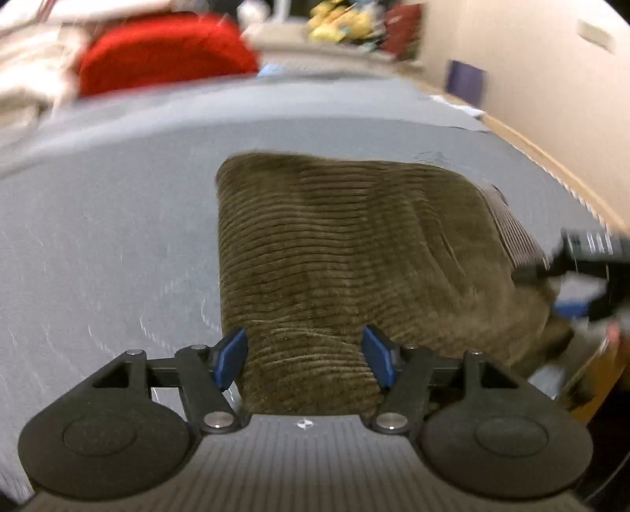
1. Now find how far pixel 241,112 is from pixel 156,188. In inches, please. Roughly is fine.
13
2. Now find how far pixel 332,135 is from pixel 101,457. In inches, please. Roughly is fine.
23
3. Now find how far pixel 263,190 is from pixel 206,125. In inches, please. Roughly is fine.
18
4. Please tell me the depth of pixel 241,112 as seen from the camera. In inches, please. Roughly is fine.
23
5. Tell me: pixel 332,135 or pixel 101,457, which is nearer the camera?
pixel 101,457
